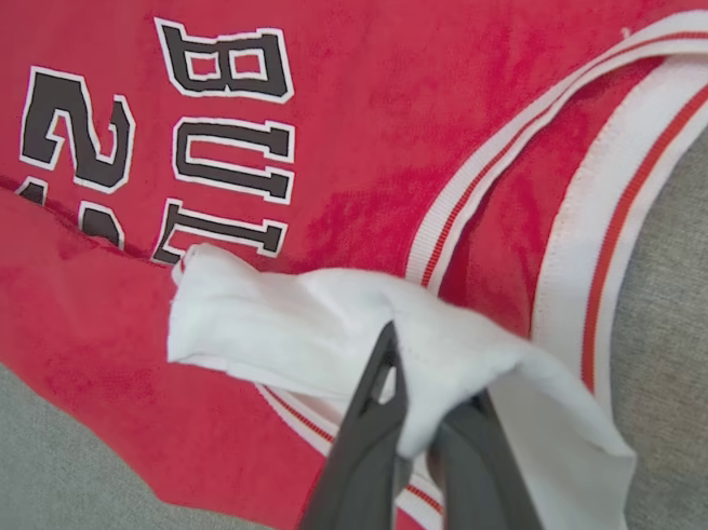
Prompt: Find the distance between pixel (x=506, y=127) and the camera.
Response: 15.1 cm

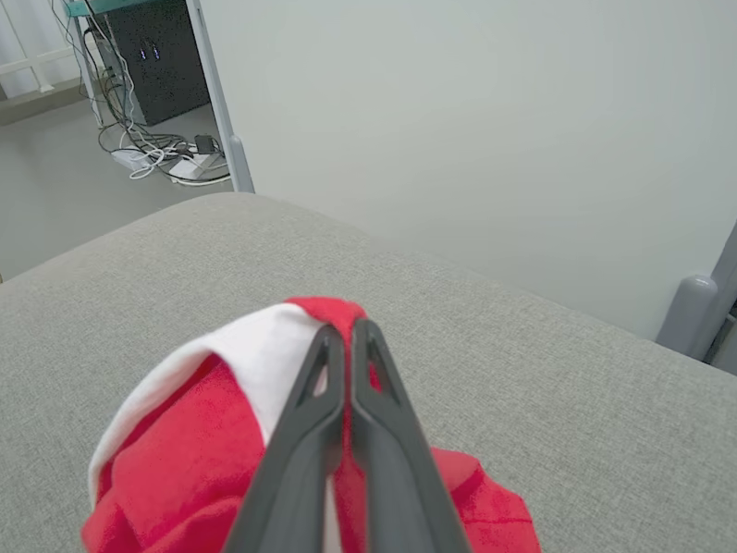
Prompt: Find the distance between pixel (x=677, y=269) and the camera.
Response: 56.3 cm

